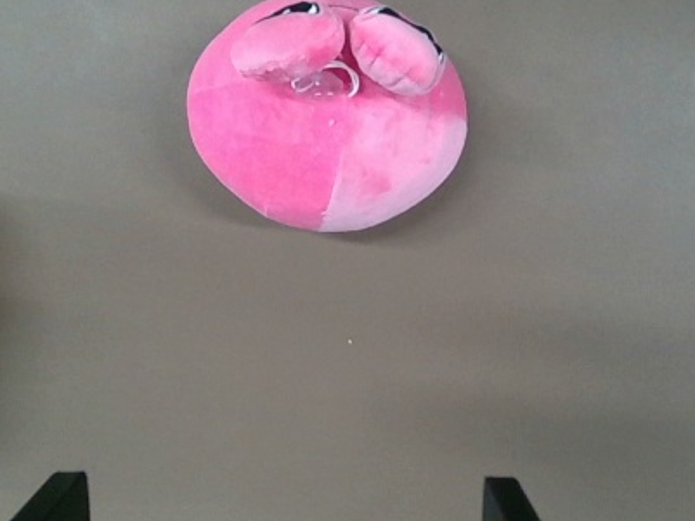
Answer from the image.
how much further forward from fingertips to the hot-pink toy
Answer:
Approximately 249 mm.
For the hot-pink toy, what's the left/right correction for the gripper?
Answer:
Right: 7 mm.
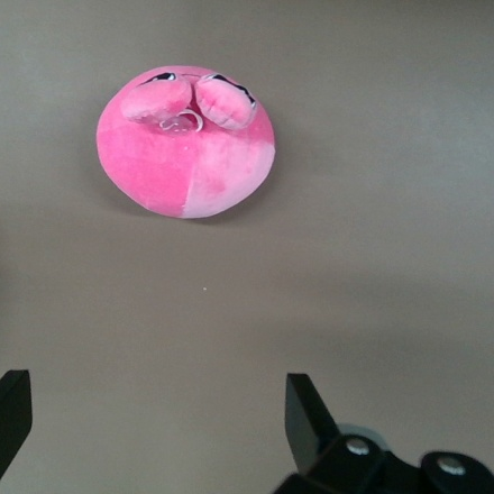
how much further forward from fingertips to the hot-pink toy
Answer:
Approximately 255 mm.
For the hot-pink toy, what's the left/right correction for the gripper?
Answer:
Right: 7 mm.
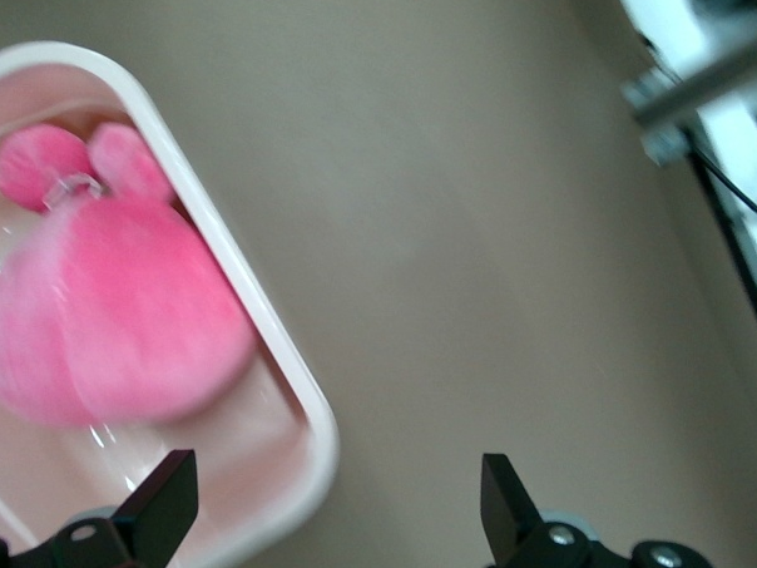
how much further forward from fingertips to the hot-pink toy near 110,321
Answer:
Approximately 139 mm.
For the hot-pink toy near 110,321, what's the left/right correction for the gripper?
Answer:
Left: 152 mm.
